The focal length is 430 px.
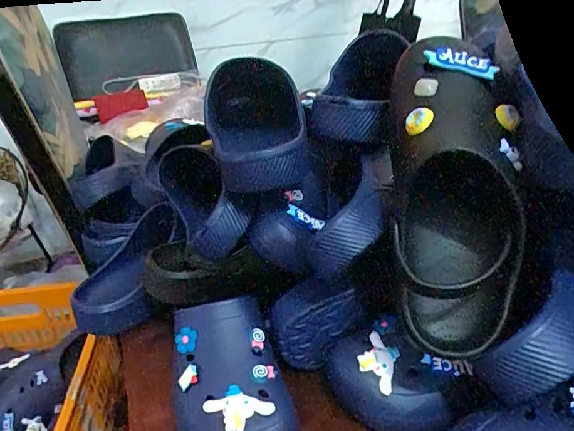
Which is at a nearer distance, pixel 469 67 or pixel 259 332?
pixel 469 67

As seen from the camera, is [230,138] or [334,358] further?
[230,138]

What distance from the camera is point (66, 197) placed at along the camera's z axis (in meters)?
0.715

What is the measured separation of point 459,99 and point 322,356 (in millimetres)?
291

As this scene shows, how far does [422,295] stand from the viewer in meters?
0.364

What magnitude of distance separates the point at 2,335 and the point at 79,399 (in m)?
0.452

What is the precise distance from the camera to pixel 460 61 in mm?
398

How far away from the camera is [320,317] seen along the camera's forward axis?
44.8 cm

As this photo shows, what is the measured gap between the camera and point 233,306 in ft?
1.454

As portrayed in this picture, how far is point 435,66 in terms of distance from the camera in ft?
1.274

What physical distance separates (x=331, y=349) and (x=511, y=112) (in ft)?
0.949

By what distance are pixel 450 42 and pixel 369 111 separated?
9.8 cm

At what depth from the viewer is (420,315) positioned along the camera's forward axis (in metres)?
0.365

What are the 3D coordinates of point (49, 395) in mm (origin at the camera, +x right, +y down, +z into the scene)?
(-484, 367, 867)

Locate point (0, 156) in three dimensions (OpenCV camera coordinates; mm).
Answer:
(-1012, -209, 1504)

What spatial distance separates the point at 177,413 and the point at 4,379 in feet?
2.348

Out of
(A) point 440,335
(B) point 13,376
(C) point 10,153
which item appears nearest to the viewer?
(A) point 440,335

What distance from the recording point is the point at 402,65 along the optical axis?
0.419 m

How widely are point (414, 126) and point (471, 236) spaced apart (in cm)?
10.7

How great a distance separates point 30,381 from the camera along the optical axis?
0.884 metres

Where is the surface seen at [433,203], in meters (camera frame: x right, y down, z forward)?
(0.124, -0.010, 0.361)

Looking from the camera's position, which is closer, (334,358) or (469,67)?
(469,67)

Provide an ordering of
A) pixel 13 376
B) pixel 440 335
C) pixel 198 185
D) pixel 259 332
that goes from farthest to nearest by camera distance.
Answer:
pixel 13 376
pixel 198 185
pixel 259 332
pixel 440 335
